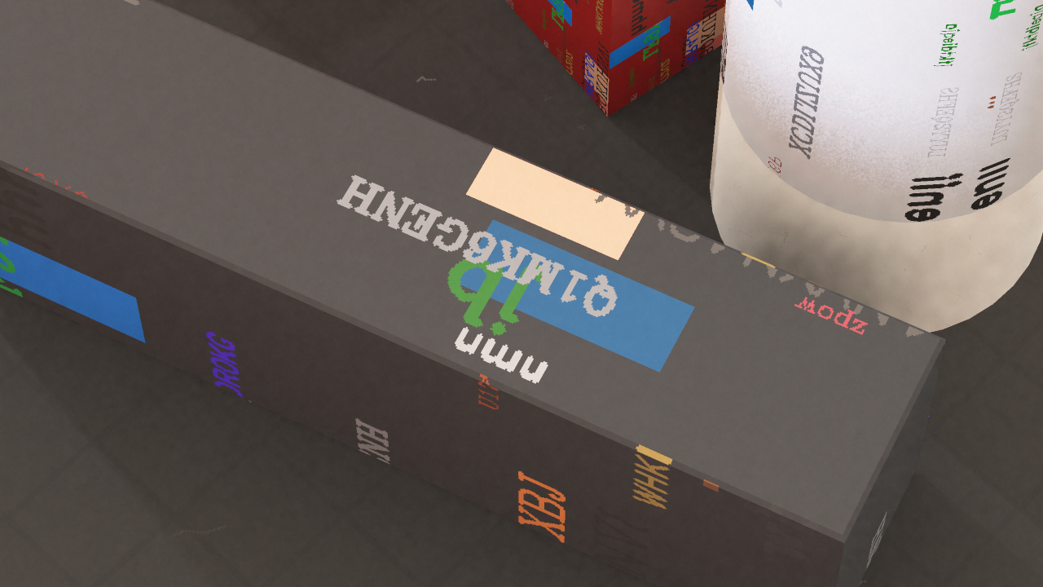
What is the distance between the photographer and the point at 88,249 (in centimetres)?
56.2

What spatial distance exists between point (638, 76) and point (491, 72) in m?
0.03

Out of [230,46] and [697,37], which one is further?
[697,37]

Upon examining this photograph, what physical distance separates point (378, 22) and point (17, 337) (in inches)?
3.53

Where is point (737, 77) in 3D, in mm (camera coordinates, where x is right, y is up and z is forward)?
(35, 35, 553)

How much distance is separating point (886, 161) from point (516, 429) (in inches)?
2.86

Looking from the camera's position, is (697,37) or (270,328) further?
(697,37)

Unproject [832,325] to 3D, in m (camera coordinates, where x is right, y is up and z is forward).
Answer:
(0.049, -0.005, 0.536)

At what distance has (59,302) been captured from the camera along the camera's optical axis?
23.11 inches

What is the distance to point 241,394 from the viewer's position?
0.58 metres

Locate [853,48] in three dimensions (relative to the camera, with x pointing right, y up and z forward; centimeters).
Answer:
(5.0, 3.7, 51.5)

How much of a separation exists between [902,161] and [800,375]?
38 millimetres

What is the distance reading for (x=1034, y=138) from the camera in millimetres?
544

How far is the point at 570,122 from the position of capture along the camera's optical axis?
0.61 m

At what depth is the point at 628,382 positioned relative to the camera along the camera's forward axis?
0.53m

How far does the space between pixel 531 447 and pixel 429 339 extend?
25mm

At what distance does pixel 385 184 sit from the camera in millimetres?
549

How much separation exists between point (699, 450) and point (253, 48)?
0.338 ft

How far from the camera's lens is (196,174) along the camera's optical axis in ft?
1.80

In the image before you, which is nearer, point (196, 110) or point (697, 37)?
point (196, 110)

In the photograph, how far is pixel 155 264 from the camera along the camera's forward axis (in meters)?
0.56
